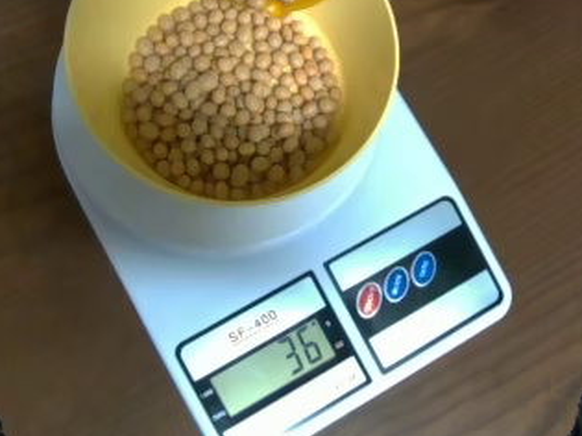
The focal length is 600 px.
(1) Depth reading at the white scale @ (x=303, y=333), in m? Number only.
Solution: 0.257
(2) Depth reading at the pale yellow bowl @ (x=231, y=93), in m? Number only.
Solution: 0.249
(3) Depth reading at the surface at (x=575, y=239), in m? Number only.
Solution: 0.299
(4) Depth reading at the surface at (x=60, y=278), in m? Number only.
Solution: 0.271
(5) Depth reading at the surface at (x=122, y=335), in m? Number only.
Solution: 0.268
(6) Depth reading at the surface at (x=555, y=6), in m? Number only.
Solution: 0.329
